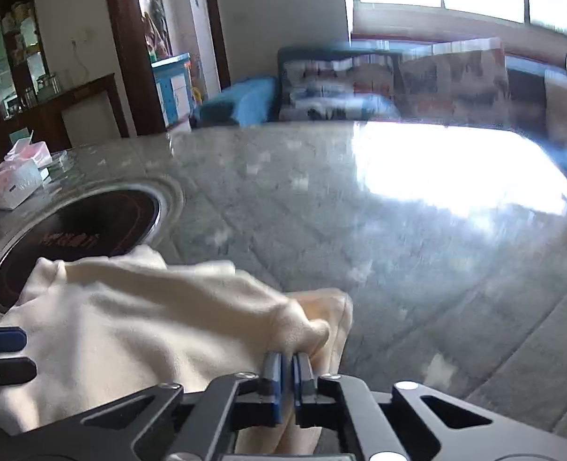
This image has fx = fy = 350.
Now find how far the cooktop at pixel column 79, row 237 is from the tissue pack at pixel column 16, row 176. Roughly is fine.
Answer:
Around 11in, point to point.
Now find how far the garment at pixel column 135, row 326 is from point column 79, row 177. Roughly is fine.
Answer:
Around 18in, point to point.
Now find how far point column 469, row 297 is from point column 41, row 69. Roughly is fine.
Answer:
Around 145in, point to point.
Now find how far point column 429, row 348 is from point column 402, row 10. Roughly is fine.
Answer:
Around 105in, point to point.
Now find how far point column 33, row 410 is from point column 461, row 278. Roughly is fine.
Answer:
Around 12in, point to point.
Tell me the distance from the viewpoint to the tissue pack at pixel column 16, row 176. Roughly is fine.
Answer:
About 19in from the camera.
